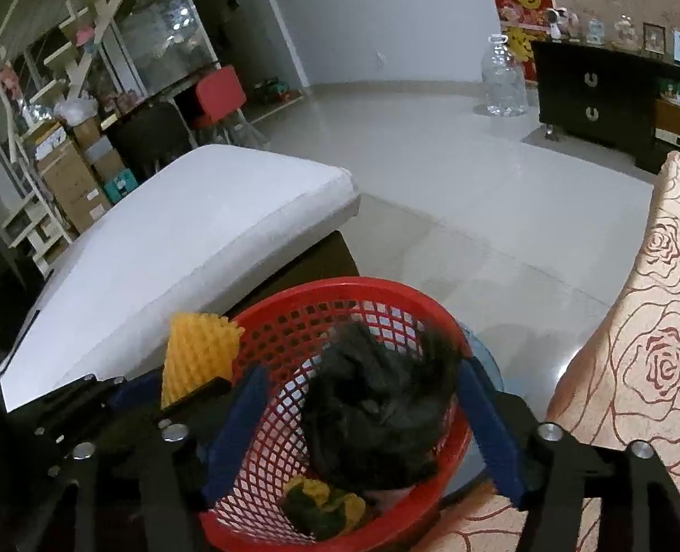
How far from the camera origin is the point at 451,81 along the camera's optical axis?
6.302 feet

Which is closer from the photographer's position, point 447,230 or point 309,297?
point 309,297

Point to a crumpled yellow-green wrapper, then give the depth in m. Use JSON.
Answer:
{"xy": [325, 510], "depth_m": 0.216}

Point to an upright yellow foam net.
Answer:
(197,354)

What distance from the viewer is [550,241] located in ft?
2.667

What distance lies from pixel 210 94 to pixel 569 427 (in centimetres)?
237.5

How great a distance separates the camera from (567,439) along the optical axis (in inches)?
2.51

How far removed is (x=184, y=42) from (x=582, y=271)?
3.599 m

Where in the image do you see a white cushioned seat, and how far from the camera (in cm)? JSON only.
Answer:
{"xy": [189, 237], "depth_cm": 50.5}

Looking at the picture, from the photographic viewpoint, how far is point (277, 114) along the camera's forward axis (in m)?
3.110

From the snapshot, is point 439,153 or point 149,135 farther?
point 149,135

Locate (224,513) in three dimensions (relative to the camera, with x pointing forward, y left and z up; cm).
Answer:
(17.2, 7.7, -15.1)

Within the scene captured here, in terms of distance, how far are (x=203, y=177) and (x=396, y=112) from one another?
163.4cm

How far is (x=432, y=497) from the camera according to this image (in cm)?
12.0

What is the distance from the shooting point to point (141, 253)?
53.5 cm

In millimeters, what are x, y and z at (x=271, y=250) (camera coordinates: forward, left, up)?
(485, 99, 37)

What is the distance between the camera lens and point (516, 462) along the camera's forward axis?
0.209 feet

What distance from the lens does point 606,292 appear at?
2.089ft

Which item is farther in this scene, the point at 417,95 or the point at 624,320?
the point at 417,95

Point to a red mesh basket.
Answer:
[278, 337]

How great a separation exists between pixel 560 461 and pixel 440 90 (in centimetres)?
243.6
